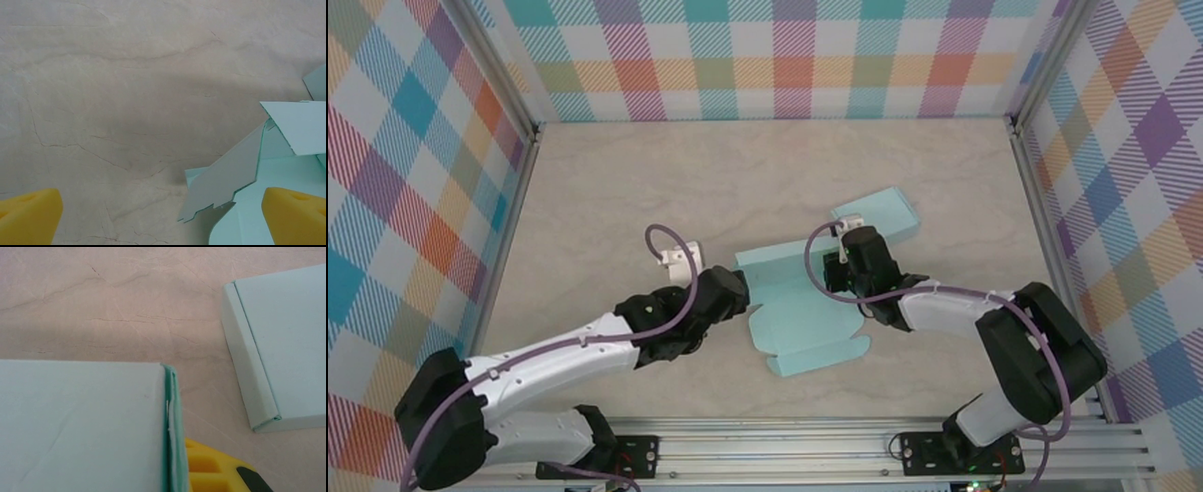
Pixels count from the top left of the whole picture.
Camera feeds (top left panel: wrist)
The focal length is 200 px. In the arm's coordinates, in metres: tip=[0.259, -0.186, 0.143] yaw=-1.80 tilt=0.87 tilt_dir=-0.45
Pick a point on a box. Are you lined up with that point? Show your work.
Box: at (295, 132)
Spot straight below the gripper: (130, 202)
Offset right in the image ≈ 0.071 m
Offset up in the image ≈ 0.032 m
Image right, in the arm's axes = (cos(yaw), sin(yaw)) = (cos(-1.80), sin(-1.80)) = (-0.227, -0.974)
Image up, in the arm's axes = (-sin(yaw), cos(yaw)) = (0.974, -0.227)
Move = offset right × image right + offset up × image up = 0.071 × (-0.227, -0.974) + 0.032 × (0.974, -0.227) = (0.015, -0.076) m
Target = tip + move = (0.259, -0.186) + (0.015, -0.076) = (0.274, -0.262) m
Length of the move = √(0.015² + (-0.076)²) = 0.077 m
Lined up (within 0.02 m)? 0.077 ≥ 0.02, so no
